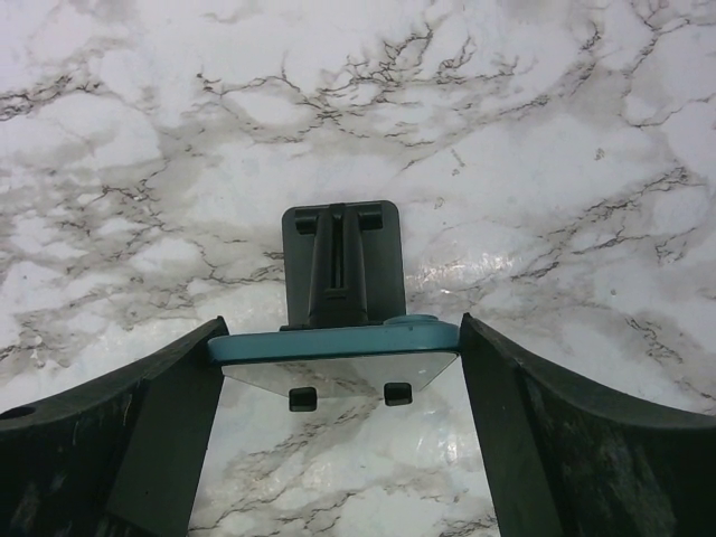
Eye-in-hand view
**Question:** Starting at the teal-edged phone in the picture, would you move down or up to reach the small black phone stand seen at (x=341, y=263)?
**Answer:** up

**Question:** Seen from the camera, does the teal-edged phone have to move closer or farther to get over to the small black phone stand seen at (x=341, y=263)?
**Answer:** farther

